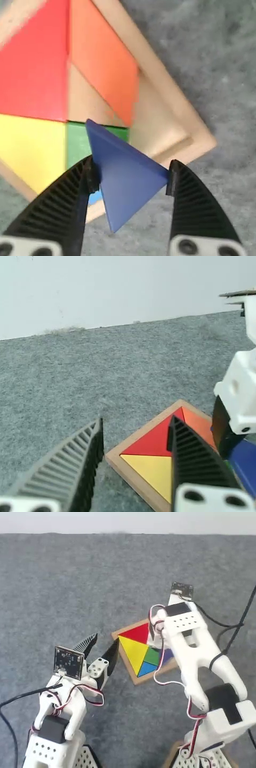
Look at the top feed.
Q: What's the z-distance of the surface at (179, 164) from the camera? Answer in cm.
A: 12.0 centimetres
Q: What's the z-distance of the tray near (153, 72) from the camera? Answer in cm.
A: 12.9 centimetres
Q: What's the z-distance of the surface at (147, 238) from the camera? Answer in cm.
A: 17.8 centimetres
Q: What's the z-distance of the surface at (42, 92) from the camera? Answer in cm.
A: 13.5 centimetres
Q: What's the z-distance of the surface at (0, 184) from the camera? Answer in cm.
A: 16.5 centimetres
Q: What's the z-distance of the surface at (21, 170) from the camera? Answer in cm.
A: 15.6 centimetres
